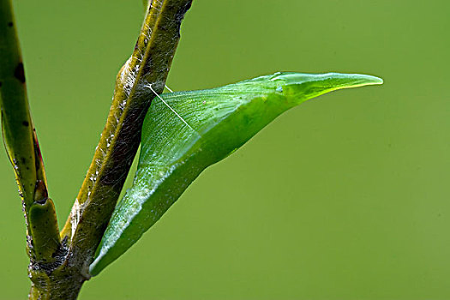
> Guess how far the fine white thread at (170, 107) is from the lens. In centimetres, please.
5 centimetres
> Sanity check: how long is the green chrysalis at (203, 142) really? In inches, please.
1 inch
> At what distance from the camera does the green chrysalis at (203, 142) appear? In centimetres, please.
5 centimetres
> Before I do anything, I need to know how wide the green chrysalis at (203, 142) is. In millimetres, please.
5 millimetres
